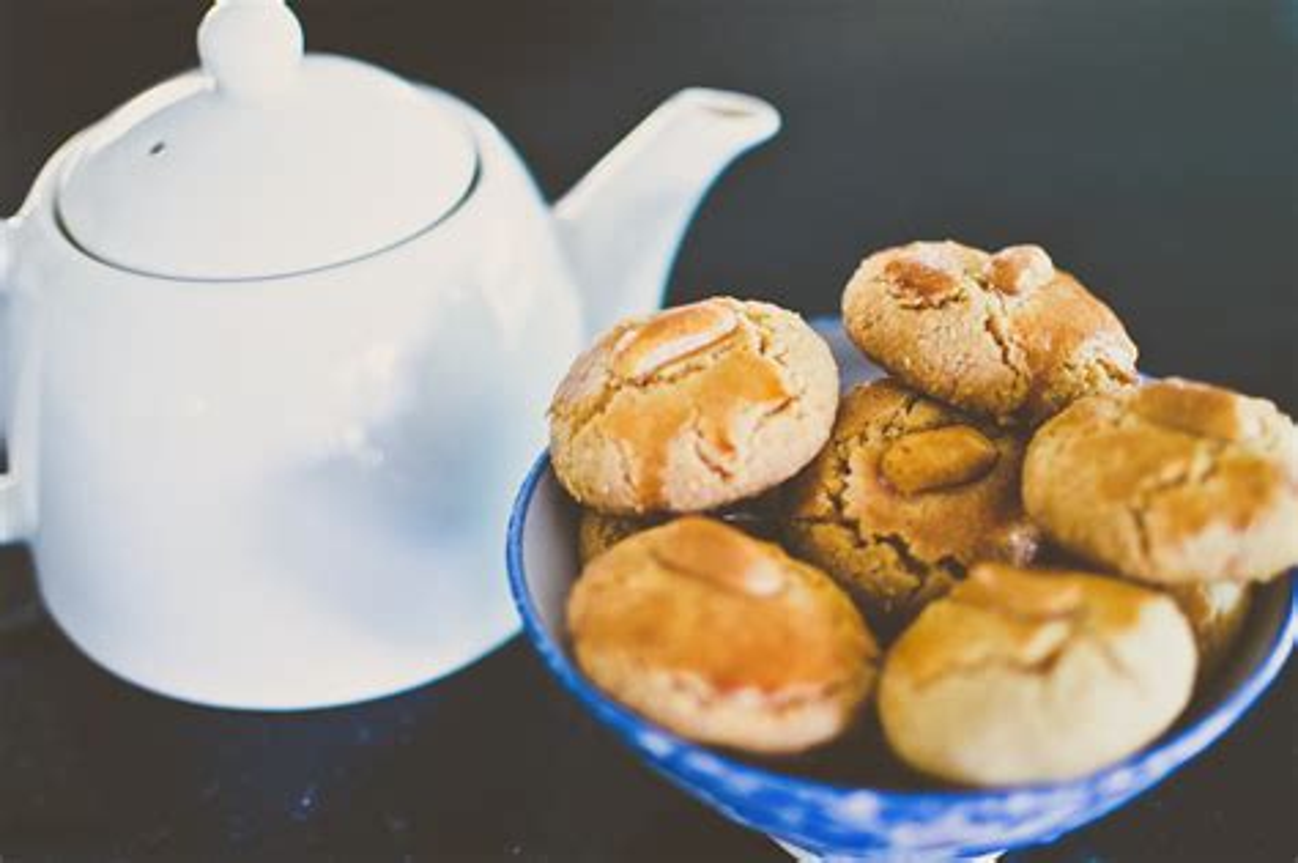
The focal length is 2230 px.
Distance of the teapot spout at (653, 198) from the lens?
40.5 centimetres.
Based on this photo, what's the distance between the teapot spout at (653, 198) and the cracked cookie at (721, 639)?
12.4 centimetres.
